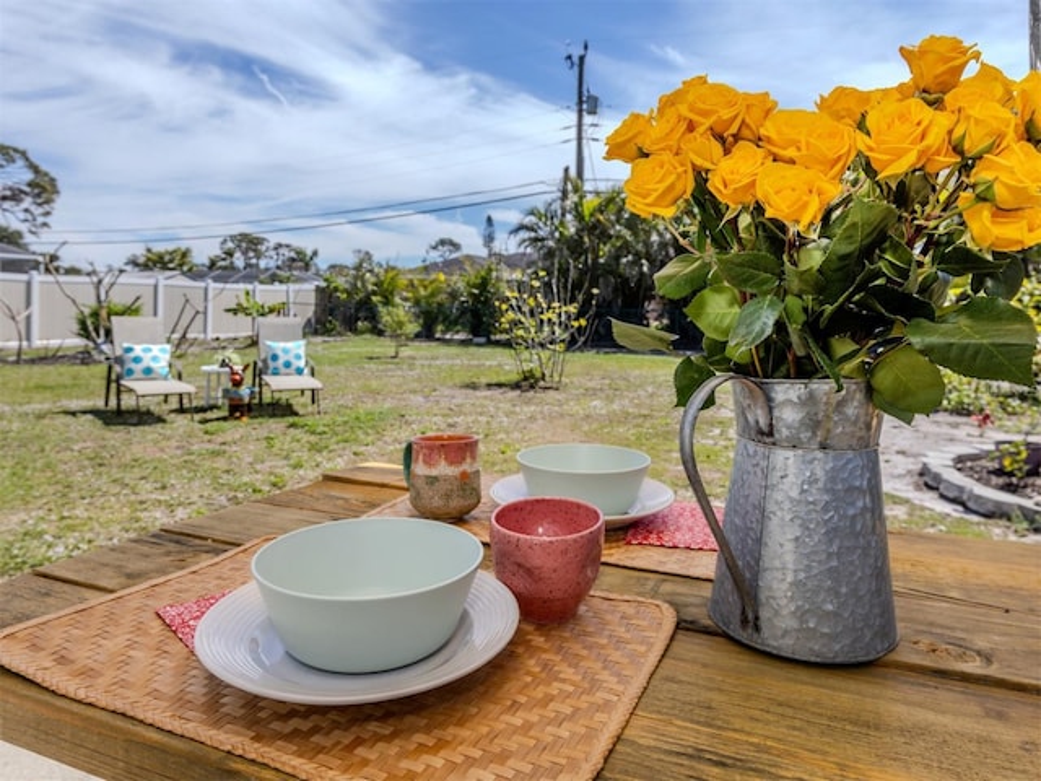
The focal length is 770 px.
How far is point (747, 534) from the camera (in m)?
0.568
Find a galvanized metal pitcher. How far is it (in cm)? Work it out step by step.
Location: (801, 521)
Endpoints: (778, 381), (823, 661)
Span in pixels = sqrt((823 - 778)^2 + (661 - 381)^2) = 284 px
Physical span ≈ 20.1 cm
Distance = focal length * physical span / span in pixels = 770 * 20.1 / 284 = 54.5 cm
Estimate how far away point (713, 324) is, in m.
0.548
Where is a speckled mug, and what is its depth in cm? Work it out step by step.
Location: (547, 554)
Endpoints: (542, 497), (553, 622)
Span in pixels = sqrt((553 - 542)^2 + (622 - 497)^2) = 125 px
Physical span ≈ 9.5 cm
Distance = focal length * physical span / span in pixels = 770 * 9.5 / 125 = 58.5 cm
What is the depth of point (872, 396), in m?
0.536
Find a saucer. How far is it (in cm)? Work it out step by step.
Location: (296, 682)
Endpoints: (199, 659), (511, 637)
Span in pixels = sqrt((511 - 199)^2 + (659 - 637)^2) = 313 px
Physical span ≈ 20.4 cm
Distance = focal length * physical span / span in pixels = 770 * 20.4 / 313 = 50.2 cm
